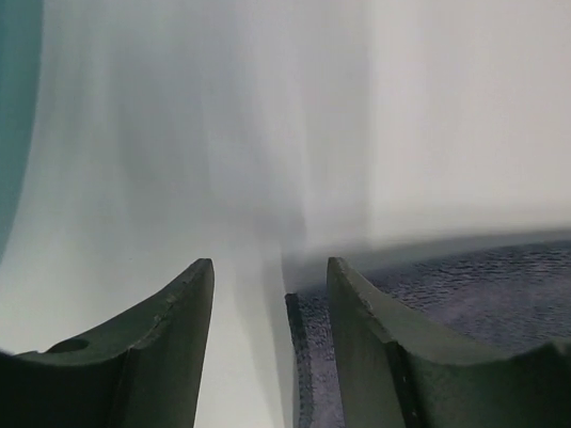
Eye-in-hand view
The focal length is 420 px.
How far away from the viewer does the spot at pixel (209, 37) sit?
[A] 8.3 cm
[B] 14.4 cm
B
Less than 30 cm from the camera: is that where the spot at pixel (140, 180) is?
[A] Yes
[B] No
A
From where the camera is, is the spot at pixel (124, 138) the more distant one compared to the spot at pixel (123, 334)?
[A] Yes
[B] No
A
Would you say the spot at pixel (409, 217) or the spot at pixel (94, 24) is farther from the camera?
[A] the spot at pixel (94, 24)
[B] the spot at pixel (409, 217)
B
What distance separates the spot at pixel (270, 96) from the camera?
[A] 7.3 cm
[B] 15.0 cm
B
